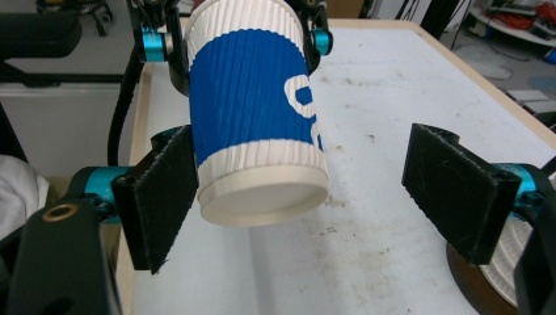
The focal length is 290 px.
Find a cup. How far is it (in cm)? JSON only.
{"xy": [260, 156], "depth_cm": 10.2}
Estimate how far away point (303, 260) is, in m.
0.23
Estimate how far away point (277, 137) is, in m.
0.11
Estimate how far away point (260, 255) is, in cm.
23.2
